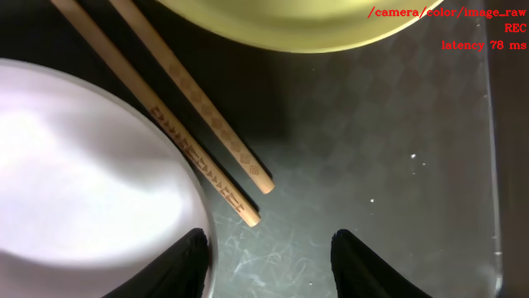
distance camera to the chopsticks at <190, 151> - 12.3 cm
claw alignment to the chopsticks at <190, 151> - left by 3.4 cm / up by 1.7 cm
